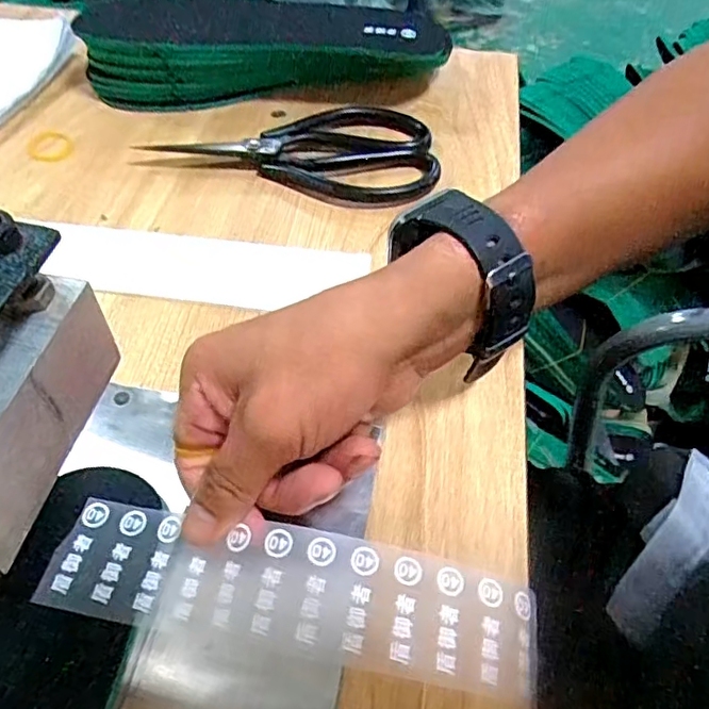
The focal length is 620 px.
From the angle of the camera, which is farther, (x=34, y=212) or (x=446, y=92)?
(x=446, y=92)

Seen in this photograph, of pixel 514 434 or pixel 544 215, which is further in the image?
pixel 514 434

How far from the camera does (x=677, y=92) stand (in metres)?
0.263

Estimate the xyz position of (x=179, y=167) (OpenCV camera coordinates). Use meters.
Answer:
(-0.114, -0.121, 0.401)

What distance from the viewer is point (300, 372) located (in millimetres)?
208

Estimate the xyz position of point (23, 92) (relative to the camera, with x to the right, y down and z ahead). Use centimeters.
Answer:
(-23.5, -18.7, 43.9)

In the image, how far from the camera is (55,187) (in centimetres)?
38.9

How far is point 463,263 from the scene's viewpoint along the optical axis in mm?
224

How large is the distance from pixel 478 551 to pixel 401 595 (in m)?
0.045

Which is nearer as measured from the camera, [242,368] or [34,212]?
[242,368]

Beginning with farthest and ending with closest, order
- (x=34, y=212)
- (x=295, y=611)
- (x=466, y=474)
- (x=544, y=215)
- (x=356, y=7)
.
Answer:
(x=356, y=7), (x=34, y=212), (x=466, y=474), (x=544, y=215), (x=295, y=611)

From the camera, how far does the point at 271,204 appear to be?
0.384m

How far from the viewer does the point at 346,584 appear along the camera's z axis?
0.715 feet

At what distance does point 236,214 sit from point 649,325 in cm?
30.9

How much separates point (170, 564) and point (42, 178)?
0.281 m

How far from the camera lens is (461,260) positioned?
224mm

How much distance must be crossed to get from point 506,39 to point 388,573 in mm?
2699

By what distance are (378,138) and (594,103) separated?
511 mm

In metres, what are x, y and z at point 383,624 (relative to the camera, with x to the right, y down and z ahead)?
(0.010, 0.093, 0.212)

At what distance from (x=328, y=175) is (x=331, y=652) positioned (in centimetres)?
29.1

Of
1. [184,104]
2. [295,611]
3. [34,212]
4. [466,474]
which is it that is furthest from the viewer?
[184,104]

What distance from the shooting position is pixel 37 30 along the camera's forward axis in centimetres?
47.3

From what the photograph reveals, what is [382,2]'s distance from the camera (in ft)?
7.735
